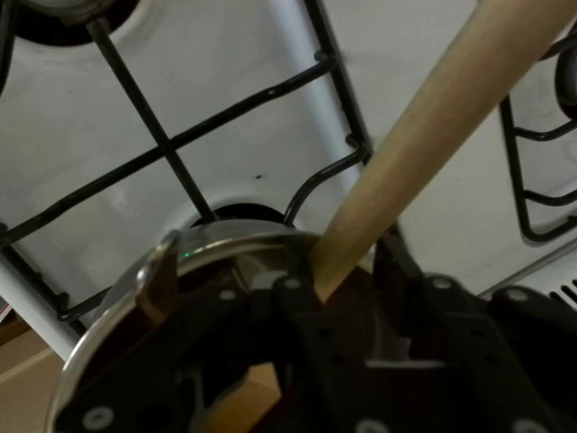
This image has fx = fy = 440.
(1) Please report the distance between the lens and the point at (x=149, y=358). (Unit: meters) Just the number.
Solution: 0.093
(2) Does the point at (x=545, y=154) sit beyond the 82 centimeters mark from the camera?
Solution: No.
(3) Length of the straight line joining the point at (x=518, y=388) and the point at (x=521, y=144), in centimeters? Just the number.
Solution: 31.5
